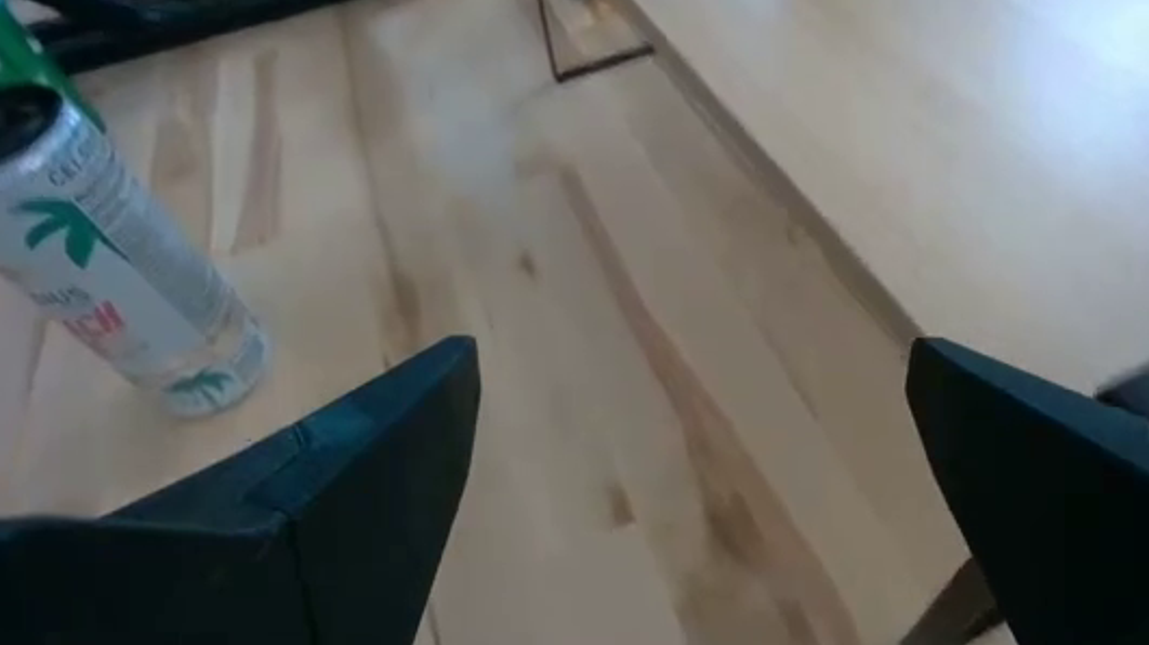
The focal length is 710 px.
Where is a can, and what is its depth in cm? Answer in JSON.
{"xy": [70, 228], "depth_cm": 24.1}
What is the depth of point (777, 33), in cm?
25.1
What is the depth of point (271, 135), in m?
0.49
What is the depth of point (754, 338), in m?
0.34
